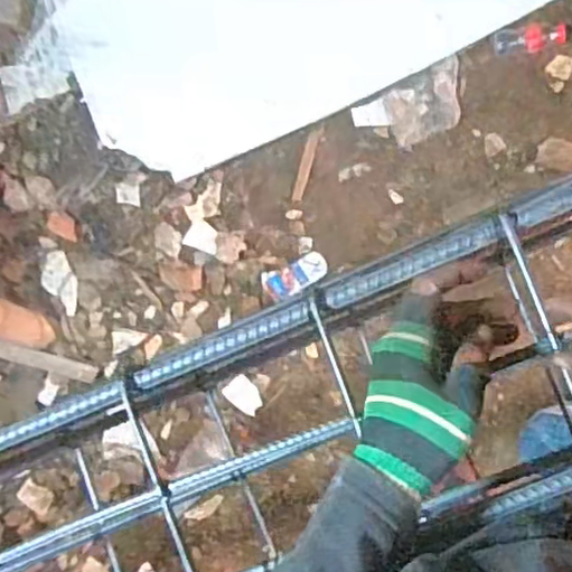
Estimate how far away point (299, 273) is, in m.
1.467
